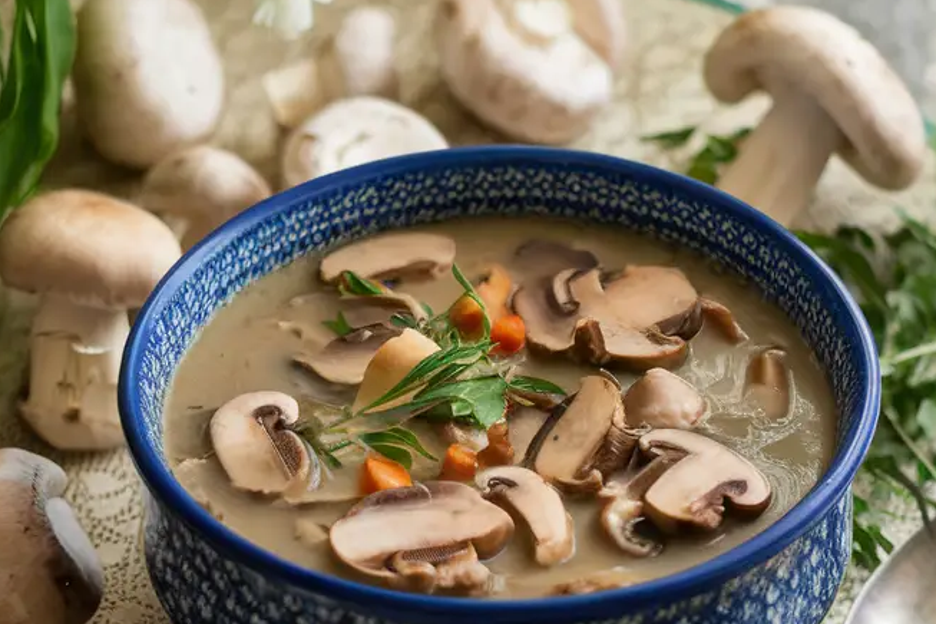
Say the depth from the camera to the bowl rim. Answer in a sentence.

In this image, the depth of the bowl rim is roughly 57.1 centimetres.

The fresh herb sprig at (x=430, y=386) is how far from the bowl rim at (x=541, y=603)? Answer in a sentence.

The vector from the bowl rim at (x=541, y=603) to the fresh herb sprig at (x=430, y=386) has a length of 10.0 centimetres.

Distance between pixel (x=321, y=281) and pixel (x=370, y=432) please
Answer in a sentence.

The estimated distance from pixel (x=370, y=432) to pixel (x=321, y=281) is 7.0 centimetres.

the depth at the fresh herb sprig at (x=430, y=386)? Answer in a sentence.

The z-distance from the camera to the fresh herb sprig at (x=430, y=386) is 66.0 centimetres.

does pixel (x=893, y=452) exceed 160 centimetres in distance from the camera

No

